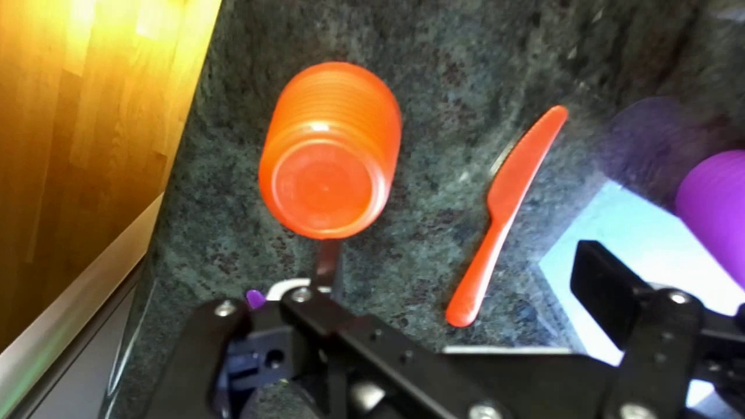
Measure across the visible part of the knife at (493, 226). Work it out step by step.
Real size ~ 16.9 cm
Opposite edges: (449, 324), (547, 109)
Apparent size = sqrt((547 - 449)**2 + (324 - 109)**2) = 236 px
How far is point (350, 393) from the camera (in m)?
0.10
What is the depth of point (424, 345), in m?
0.34
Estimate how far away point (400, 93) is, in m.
0.25
